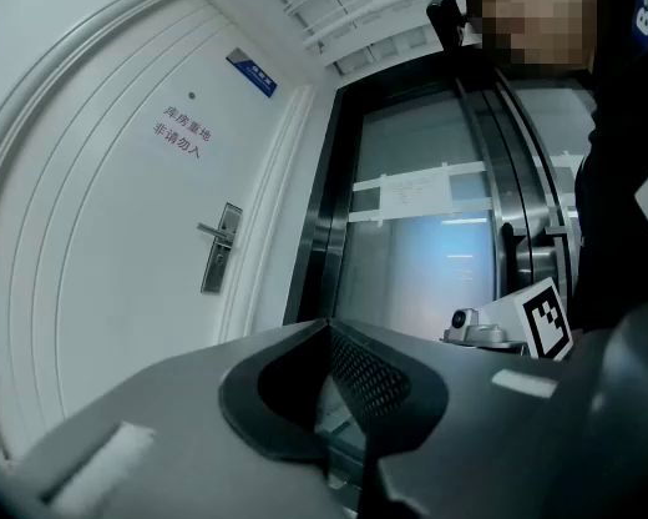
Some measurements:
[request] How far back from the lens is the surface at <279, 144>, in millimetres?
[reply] Roughly 772 millimetres from the viewpoint.
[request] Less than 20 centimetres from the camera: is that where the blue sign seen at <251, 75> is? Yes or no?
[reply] No
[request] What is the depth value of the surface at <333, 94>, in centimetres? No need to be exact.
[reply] It's about 114 centimetres away.
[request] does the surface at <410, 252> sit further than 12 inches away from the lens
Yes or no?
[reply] Yes
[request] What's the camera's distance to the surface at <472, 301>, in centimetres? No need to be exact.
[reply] Approximately 58 centimetres.
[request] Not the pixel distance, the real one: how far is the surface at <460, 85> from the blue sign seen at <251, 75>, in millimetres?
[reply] About 1256 millimetres apart.
